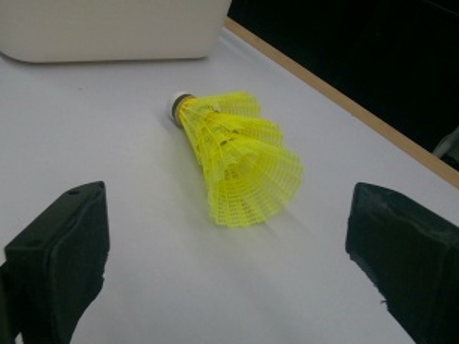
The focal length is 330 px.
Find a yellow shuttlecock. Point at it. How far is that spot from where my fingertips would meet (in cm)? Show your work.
Where the fingertips would meet: at (225, 198), depth ~ 11.2 cm
Yellow shuttlecock: at (251, 169), depth ~ 23.6 cm
Forward = object depth - fingertip depth = 23.6 - 11.2 = 12.4 cm
Right of the fingertips ~ 2.9 cm
Down from the fingertips ~ -1.3 cm
Total distance = sqrt(forward**2 + right**2 + down**2) = sqrt(12.4**2 + 2.9**2 + (-1.3)**2) = 12.8 cm
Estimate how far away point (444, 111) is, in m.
1.384
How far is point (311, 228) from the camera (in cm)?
24.2
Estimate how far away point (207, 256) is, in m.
0.198
